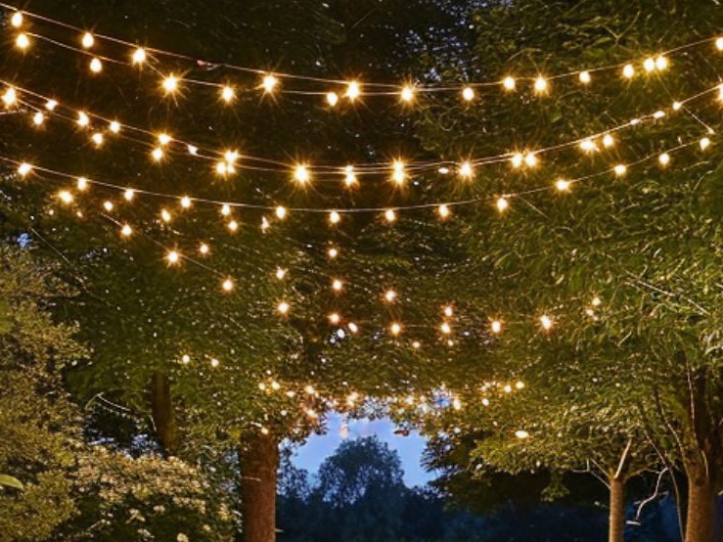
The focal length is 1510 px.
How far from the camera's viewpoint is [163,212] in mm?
11132

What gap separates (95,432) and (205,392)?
19.1 ft

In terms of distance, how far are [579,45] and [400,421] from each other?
15207 millimetres

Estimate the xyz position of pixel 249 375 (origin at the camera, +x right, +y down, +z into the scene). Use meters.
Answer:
(-1.25, 1.17, 16.97)

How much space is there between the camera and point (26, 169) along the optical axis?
922 cm

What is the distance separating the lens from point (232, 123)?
55.6 feet

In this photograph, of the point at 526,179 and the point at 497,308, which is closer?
the point at 526,179

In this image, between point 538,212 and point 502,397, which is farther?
point 502,397

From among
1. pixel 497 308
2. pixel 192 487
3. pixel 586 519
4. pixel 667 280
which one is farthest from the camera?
pixel 586 519

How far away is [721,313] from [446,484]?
979 inches

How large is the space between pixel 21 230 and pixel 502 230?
8512mm

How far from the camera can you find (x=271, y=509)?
22675 millimetres

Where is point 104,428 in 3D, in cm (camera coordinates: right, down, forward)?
(-383, 234, 2255)

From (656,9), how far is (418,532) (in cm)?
4795

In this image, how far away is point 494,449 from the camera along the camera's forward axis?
2036 cm

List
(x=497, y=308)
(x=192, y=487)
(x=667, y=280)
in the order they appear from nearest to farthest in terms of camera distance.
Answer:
(x=667, y=280) → (x=192, y=487) → (x=497, y=308)

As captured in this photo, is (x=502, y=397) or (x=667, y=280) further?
(x=502, y=397)

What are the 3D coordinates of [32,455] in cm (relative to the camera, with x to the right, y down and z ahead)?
(-206, 116, 948)

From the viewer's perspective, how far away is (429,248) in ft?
66.0

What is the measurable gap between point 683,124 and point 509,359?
334 inches

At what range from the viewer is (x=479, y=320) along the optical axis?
20487mm

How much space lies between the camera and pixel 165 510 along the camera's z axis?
1446 cm

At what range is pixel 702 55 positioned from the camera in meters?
8.68
